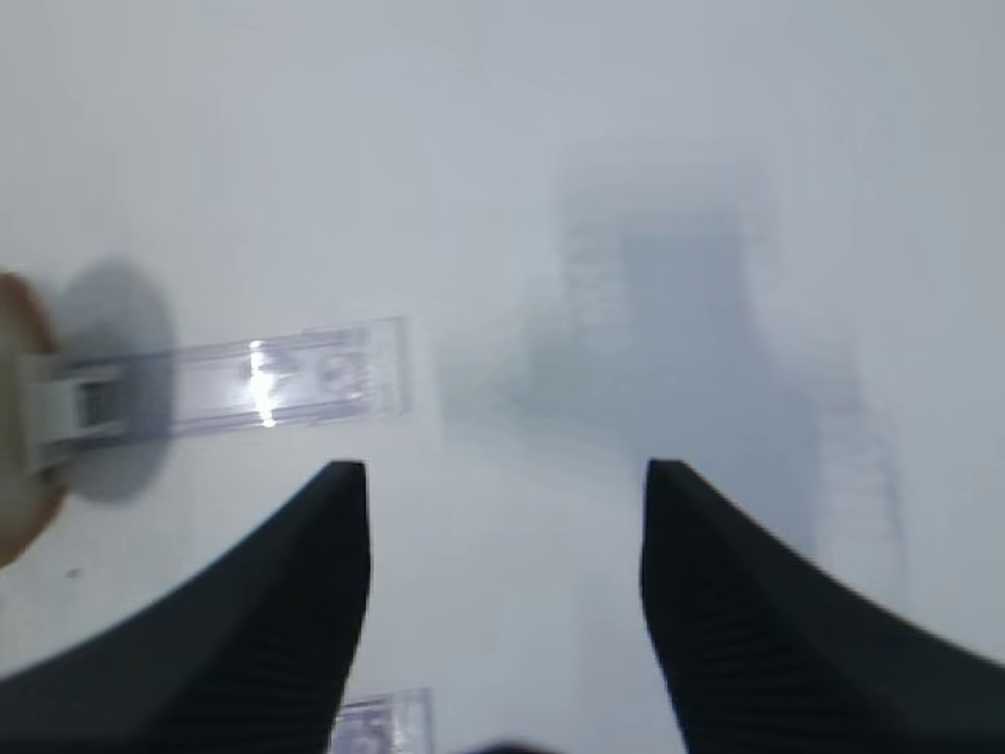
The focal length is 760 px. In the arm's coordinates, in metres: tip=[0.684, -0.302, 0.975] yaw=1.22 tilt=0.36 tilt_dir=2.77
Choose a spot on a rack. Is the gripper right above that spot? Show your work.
Rack: at (281, 377)
Going straight down, the gripper lands at: (498, 406)
Error right in the picture ≈ -0.085 m
Error up in the picture ≈ 0.011 m
Picture right, in the arm's axes = (cos(yaw), sin(yaw)) = (cos(1.22), sin(1.22)) = (0.344, 0.939)
Picture up, in the arm's axes = (-sin(yaw), cos(yaw)) = (-0.939, 0.344)
Move = error right × picture right + error up × picture up = -0.085 × (0.344, 0.939) + 0.011 × (-0.939, 0.344) = (-0.040, -0.076) m
Target = tip + move = (0.684, -0.302) + (-0.040, -0.076) = (0.644, -0.378) m
Length of the move = √((-0.040)² + (-0.076)²) = 0.086 m
Lined up (within 0.02 m)? 0.086 ≥ 0.02, so no
